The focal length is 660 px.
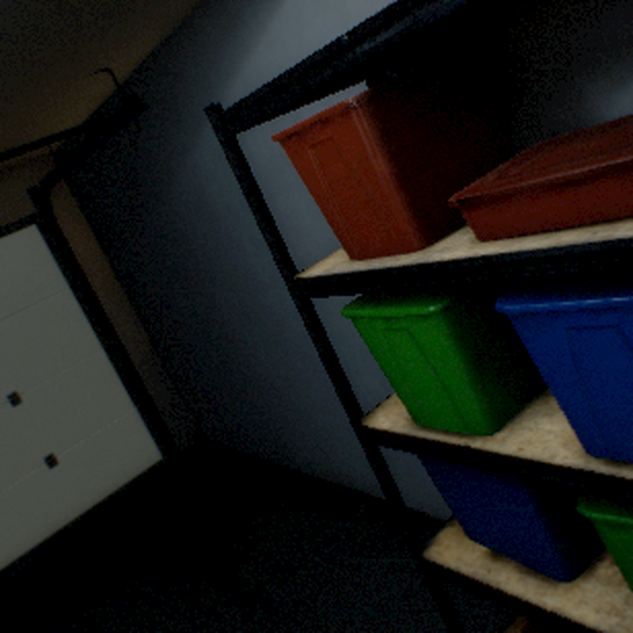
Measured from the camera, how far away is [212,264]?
364 centimetres

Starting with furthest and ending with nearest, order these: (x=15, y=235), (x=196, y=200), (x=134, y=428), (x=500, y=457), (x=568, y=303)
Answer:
(x=134, y=428), (x=15, y=235), (x=196, y=200), (x=500, y=457), (x=568, y=303)

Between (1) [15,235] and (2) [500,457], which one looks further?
(1) [15,235]

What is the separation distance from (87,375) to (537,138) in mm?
4046

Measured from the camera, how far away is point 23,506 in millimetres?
4698

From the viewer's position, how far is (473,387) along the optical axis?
1.50 m

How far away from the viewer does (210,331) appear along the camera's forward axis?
4.16 m

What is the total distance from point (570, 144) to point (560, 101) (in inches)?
15.3

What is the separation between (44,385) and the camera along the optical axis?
477 cm

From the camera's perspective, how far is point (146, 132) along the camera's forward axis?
3.46 meters

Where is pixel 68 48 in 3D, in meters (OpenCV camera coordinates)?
(-0.90, -0.98, 2.37)

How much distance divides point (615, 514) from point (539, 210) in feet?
2.04

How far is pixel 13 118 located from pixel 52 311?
1984 millimetres

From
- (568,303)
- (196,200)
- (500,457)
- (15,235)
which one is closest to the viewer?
(568,303)

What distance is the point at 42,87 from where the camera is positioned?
9.05 ft

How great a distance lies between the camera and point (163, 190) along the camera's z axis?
3.66 metres

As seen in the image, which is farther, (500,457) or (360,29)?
(500,457)

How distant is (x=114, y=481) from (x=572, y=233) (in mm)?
4592

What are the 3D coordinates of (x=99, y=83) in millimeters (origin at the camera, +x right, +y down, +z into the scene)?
(-1047, -1139, 3157)

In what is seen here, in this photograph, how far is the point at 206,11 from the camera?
99.6 inches

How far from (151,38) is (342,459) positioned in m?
2.29

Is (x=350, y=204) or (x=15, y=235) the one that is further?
(x=15, y=235)

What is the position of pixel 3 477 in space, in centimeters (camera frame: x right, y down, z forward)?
(-214, 109, 463)
